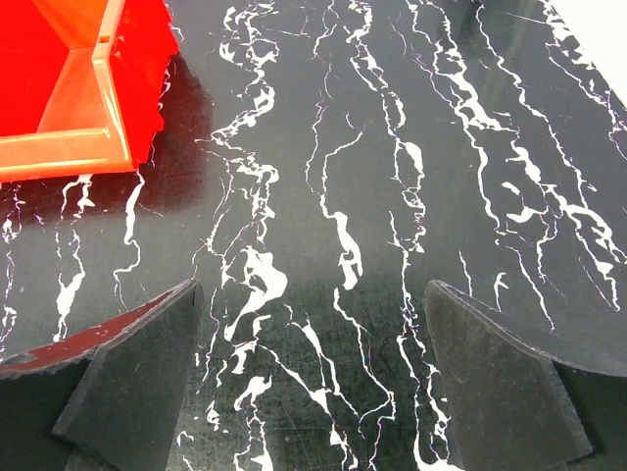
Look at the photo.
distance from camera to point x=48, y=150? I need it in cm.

24.5 cm

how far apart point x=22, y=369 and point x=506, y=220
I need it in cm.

23.8 cm

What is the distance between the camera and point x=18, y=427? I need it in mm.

57 mm

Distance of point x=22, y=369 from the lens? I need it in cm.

6.6 cm

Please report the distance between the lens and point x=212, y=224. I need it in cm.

25.3 cm

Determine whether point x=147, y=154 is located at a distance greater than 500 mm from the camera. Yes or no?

no

